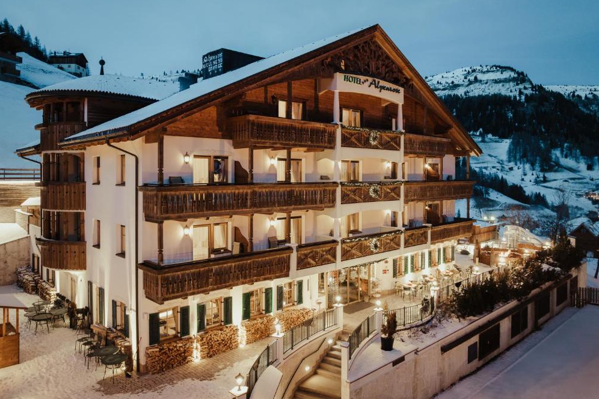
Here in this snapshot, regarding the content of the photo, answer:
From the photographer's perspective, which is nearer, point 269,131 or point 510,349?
point 269,131

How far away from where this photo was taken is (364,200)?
21913mm

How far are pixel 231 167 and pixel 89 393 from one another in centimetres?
945

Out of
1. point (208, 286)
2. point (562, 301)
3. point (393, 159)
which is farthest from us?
point (562, 301)

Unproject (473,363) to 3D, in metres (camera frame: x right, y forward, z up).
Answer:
(8.01, 20.40, -7.54)

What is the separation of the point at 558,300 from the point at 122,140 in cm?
2914

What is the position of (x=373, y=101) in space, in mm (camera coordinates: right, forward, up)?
(4042, 24343, 5397)

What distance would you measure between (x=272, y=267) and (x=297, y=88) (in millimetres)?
8448

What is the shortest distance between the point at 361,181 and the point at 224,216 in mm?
7866

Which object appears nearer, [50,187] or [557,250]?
[50,187]

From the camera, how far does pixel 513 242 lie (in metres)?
38.5

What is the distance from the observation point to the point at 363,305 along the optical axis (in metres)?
22.9

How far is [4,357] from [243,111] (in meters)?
12.9

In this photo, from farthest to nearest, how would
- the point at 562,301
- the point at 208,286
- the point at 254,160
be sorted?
1. the point at 562,301
2. the point at 254,160
3. the point at 208,286

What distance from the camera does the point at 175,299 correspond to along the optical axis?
15.6 meters

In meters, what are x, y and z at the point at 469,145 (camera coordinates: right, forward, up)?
(11.41, 29.73, 3.60)

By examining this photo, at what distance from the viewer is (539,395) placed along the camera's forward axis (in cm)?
1875

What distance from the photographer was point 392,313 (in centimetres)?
1659

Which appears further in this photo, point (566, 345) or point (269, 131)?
point (566, 345)

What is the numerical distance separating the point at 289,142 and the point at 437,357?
10.6m

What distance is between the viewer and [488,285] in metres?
21.6

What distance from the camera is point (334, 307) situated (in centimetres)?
1884

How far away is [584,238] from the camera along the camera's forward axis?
56.5 metres
